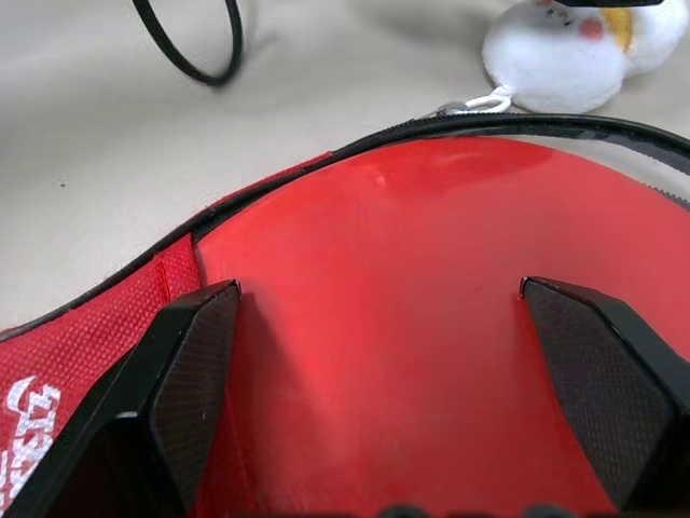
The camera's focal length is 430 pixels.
For this image, determine the depth of point 613,463. Measure in cm.
Answer: The distance from the camera to point 613,463 is 6.9 cm.
the depth at point 662,168 (cm)?
Answer: Measured from the camera, point 662,168 is 14.4 cm away.
Need depth of point 546,284 from the camera. Measure in cm.
Answer: Looking through the camera, point 546,284 is about 9.4 cm away.
